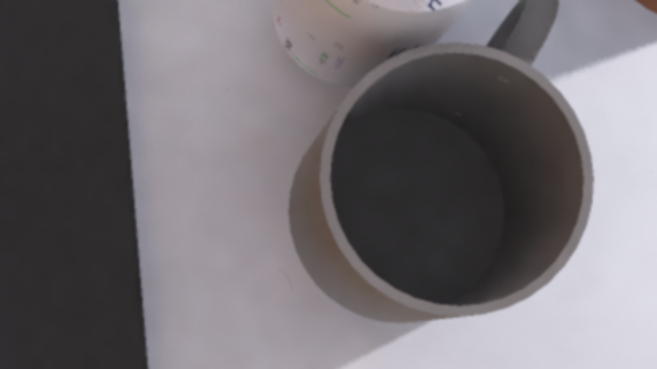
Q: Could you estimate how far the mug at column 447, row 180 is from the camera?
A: 0.53 meters
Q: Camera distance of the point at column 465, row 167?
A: 0.53 meters
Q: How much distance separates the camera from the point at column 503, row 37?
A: 0.51 meters
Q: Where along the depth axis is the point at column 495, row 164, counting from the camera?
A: 0.53 meters
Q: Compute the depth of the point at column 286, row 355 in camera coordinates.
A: 0.52 meters
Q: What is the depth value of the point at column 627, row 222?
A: 0.54 meters
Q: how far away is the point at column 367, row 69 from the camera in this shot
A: 0.50 meters
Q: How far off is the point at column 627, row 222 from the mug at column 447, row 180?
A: 0.07 meters
